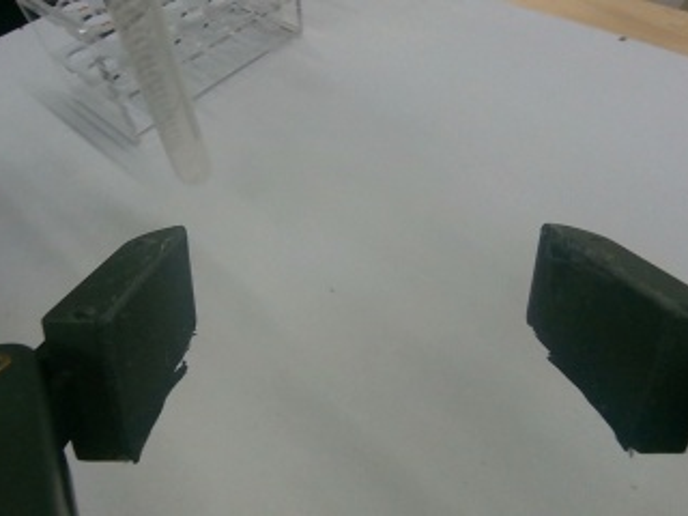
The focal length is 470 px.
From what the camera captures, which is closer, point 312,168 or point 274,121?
point 312,168

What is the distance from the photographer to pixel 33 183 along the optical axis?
274 mm

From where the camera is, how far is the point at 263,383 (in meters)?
0.200

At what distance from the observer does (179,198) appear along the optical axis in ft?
0.860

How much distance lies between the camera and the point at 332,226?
0.247 metres

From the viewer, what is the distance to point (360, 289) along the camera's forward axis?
22.5cm

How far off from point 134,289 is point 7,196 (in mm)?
259

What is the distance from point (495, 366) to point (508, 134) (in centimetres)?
14.9

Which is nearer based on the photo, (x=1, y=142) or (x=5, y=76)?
(x=1, y=142)

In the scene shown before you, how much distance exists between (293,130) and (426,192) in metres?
0.095

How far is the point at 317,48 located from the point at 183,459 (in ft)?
0.939

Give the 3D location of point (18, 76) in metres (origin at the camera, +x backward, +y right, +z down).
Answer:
(-0.337, -0.243, -0.136)

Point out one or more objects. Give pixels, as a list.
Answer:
- clear plastic rack [196, 41]

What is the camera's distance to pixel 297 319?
0.713 ft

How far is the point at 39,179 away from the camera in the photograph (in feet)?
0.905

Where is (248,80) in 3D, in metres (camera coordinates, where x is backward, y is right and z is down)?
(-0.323, -0.067, -0.124)

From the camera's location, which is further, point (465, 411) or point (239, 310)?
point (239, 310)

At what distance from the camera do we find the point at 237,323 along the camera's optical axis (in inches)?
8.54
